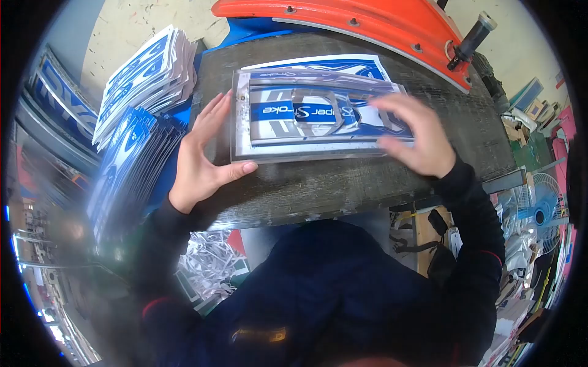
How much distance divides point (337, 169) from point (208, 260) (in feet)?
4.402

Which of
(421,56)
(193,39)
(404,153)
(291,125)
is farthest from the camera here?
(193,39)

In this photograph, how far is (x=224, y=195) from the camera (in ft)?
0.952

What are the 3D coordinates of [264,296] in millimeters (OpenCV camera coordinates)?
(-42, 162, 227)

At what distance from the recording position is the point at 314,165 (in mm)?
294

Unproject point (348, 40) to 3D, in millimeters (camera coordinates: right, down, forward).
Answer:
(133, -349, 353)

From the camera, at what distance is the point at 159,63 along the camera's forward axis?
0.284m

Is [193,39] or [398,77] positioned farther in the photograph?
[193,39]

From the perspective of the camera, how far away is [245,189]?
0.292 m

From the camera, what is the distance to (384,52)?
339mm

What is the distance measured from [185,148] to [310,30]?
434mm

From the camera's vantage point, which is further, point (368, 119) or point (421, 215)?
point (421, 215)

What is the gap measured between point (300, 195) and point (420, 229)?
555mm

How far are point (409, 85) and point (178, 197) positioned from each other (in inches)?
18.80

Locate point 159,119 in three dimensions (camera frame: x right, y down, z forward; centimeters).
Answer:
(-31.0, -14.5, 33.3)

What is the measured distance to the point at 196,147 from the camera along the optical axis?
204 millimetres

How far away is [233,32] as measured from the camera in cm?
46.4

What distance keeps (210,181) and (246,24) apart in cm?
52.7

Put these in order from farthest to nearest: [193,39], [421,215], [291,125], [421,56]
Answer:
[193,39]
[421,215]
[421,56]
[291,125]

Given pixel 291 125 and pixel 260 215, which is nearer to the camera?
pixel 291 125

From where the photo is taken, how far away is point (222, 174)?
0.207 m

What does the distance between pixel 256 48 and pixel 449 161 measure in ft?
1.454

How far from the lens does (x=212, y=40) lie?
2.430 ft
